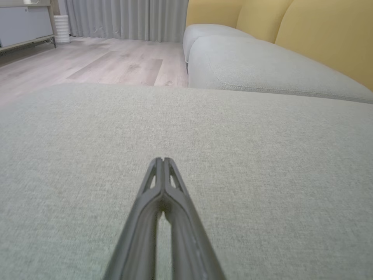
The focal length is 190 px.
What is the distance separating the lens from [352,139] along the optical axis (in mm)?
273

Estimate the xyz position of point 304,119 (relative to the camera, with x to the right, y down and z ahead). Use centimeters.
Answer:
(17.5, -3.1, 30.7)

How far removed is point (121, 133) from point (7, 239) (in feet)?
0.489

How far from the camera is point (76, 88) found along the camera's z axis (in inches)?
14.58

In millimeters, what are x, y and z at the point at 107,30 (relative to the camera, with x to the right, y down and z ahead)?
(-1367, -1914, 3202)

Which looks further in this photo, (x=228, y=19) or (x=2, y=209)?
(x=228, y=19)

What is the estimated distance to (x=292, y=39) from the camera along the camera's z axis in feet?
4.197

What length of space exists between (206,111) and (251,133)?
0.078 m

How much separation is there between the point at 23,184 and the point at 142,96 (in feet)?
0.754

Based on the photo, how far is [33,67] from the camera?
1.590 metres

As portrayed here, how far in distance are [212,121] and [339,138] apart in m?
0.166

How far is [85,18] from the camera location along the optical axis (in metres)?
3.077

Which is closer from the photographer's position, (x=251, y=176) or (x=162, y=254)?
(x=162, y=254)

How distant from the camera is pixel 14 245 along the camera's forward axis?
11.7 centimetres

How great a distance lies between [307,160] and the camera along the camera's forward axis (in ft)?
0.740

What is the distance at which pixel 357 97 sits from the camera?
631 millimetres

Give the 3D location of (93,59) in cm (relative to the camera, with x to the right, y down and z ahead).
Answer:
(-101.6, -89.2, 200.6)

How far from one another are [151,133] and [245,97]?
0.221 meters

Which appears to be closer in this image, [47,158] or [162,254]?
[162,254]

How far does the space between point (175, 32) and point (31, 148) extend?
3.621 m

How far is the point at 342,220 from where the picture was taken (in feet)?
0.555

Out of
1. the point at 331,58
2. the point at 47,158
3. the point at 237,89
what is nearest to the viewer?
the point at 47,158

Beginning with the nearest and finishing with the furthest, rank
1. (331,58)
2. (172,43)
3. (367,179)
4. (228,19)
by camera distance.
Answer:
(367,179)
(331,58)
(228,19)
(172,43)
